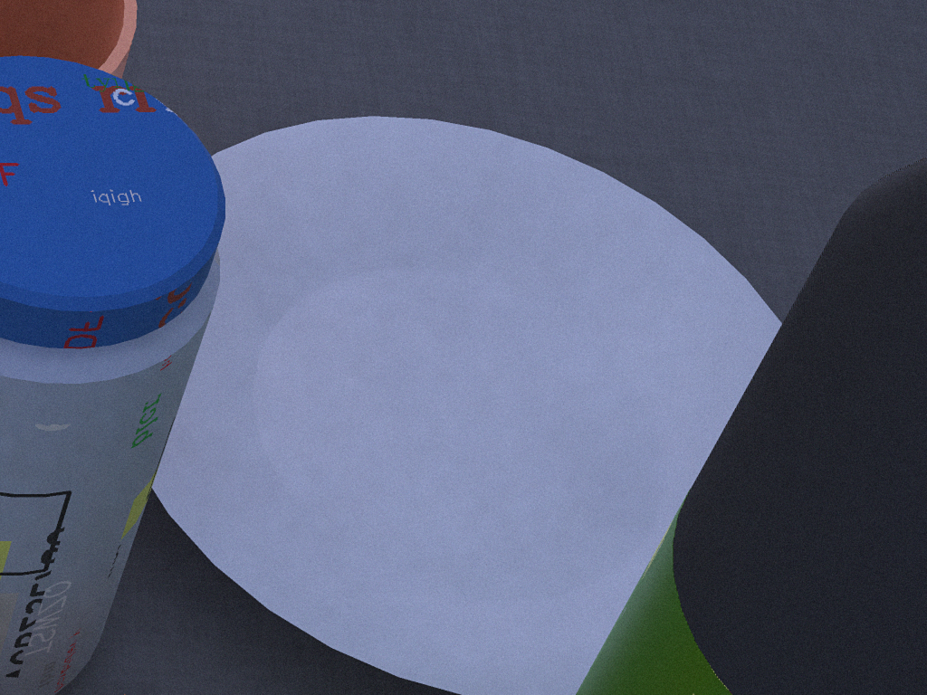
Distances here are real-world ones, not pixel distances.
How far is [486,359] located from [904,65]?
22.3 centimetres

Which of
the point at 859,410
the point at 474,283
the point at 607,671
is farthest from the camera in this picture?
the point at 474,283

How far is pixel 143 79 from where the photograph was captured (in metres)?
0.81

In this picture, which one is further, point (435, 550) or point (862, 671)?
point (435, 550)

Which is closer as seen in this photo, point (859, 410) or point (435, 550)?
point (859, 410)

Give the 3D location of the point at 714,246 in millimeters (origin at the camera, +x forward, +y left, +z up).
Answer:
(835, -74, 30)

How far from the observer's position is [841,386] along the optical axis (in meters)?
0.47

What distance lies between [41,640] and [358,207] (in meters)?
0.20

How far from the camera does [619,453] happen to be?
0.76m

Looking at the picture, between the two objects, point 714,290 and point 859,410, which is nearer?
point 859,410

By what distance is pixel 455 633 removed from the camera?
69.6 cm

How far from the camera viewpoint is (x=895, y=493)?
1.541ft

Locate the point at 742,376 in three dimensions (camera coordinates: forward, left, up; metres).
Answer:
(0.780, -0.076, -0.008)

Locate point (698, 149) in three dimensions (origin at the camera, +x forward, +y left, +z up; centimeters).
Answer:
(86.2, -7.1, 6.0)

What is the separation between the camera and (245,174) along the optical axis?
77.1 cm

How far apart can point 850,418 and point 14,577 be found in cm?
21.1

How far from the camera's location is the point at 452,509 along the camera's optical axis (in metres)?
0.73

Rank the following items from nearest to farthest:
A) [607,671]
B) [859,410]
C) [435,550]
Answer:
[859,410], [607,671], [435,550]

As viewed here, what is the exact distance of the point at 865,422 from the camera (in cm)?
47.0

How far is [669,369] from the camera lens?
783 millimetres

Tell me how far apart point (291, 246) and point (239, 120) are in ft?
0.19

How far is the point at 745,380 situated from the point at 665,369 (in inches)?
0.87

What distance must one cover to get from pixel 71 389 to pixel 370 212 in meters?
0.23
